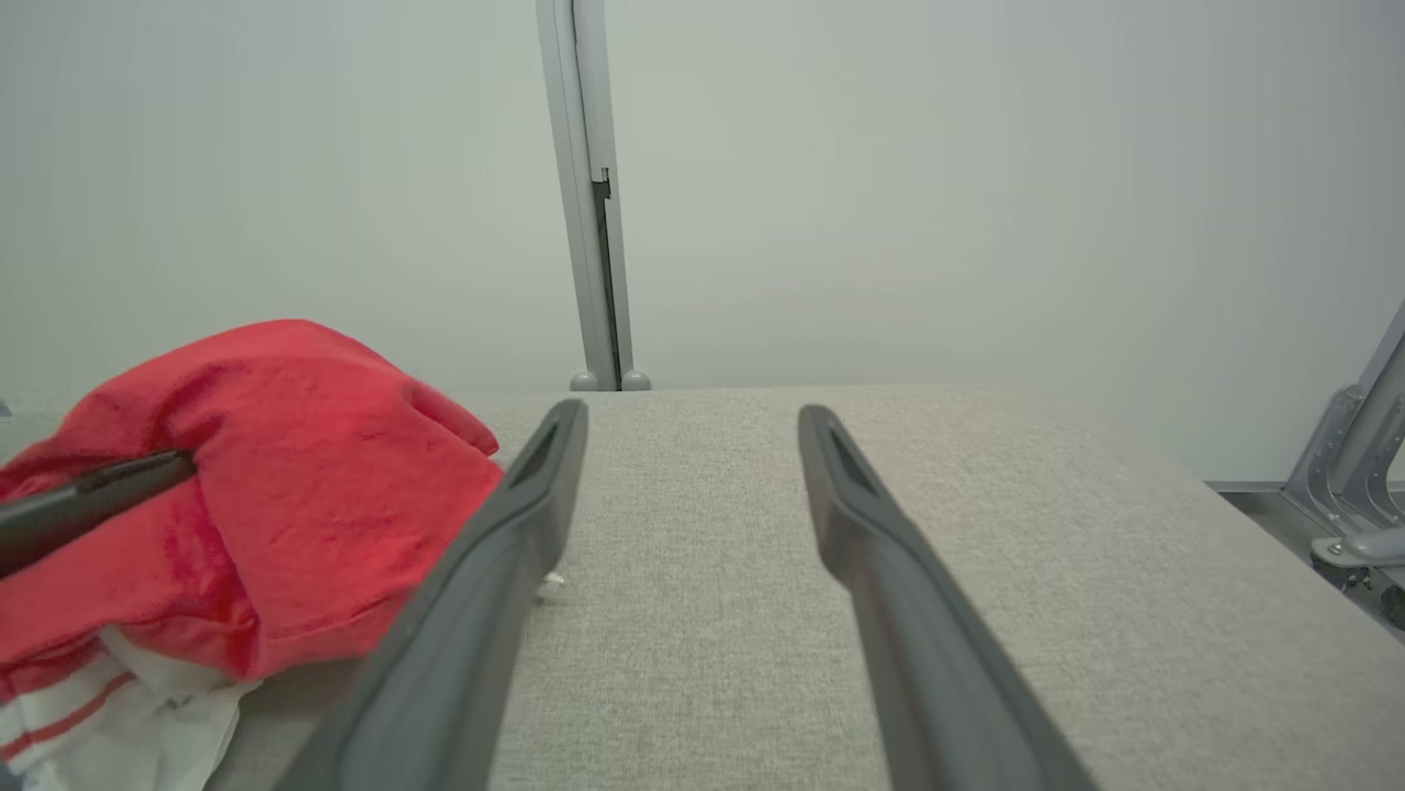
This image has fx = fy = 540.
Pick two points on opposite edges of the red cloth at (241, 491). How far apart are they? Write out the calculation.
Real size ≈ 11.8 cm
Endpoints: (226, 331), (259, 677)
Size in pixels = √((259 - 226)² + (677 - 331)²) = 348 px
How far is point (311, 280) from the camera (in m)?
0.670
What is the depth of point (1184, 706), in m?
0.189
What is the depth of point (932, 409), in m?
0.388
